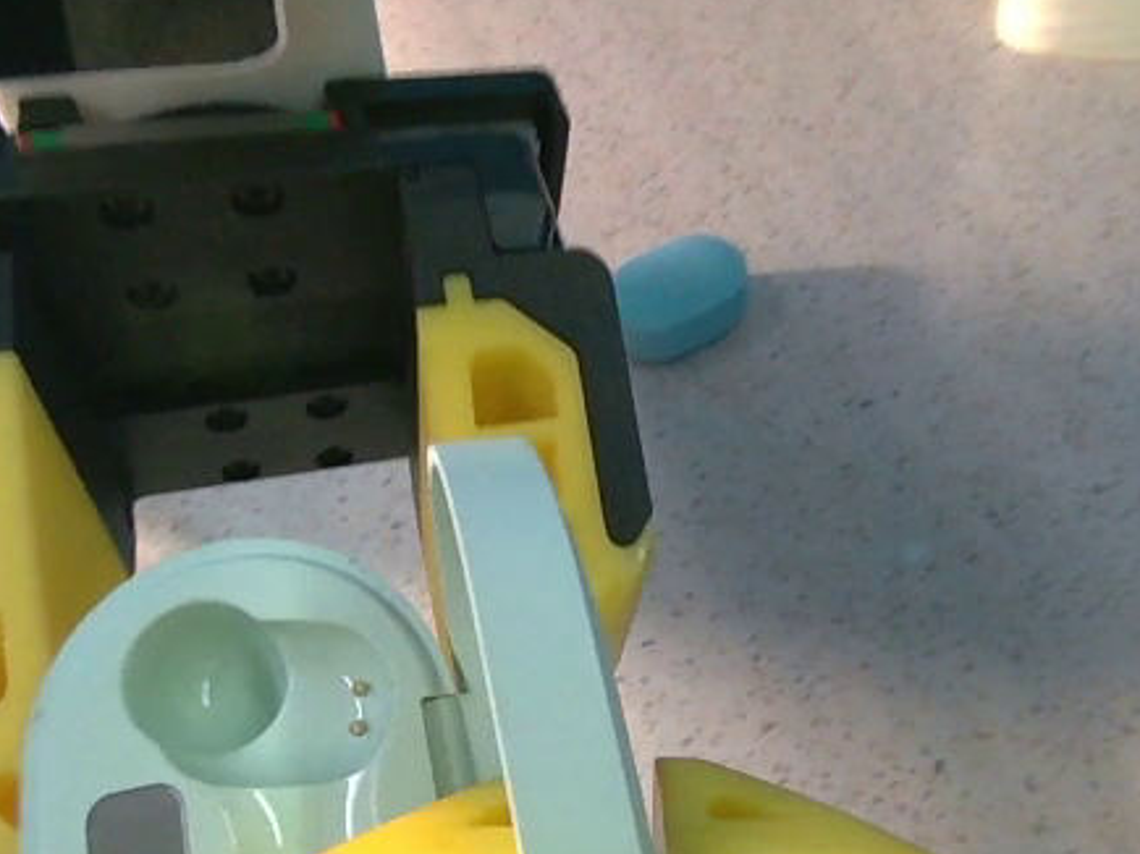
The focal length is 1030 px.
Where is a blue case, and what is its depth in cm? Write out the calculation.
Position in the image: (680, 297)
Opposite edges: (673, 238), (695, 349)
Size in the image = sqrt((695 - 673)^2 + (349 - 238)^2) = 113 px
True size ≈ 4.6 cm
Distance = focal length * true size / size in the image = 1030 * 4.6 / 113 = 41.9 cm
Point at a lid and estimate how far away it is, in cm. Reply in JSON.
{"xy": [535, 690], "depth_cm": 6.8}
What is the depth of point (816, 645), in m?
0.33
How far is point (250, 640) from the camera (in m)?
0.10
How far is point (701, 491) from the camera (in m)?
0.37
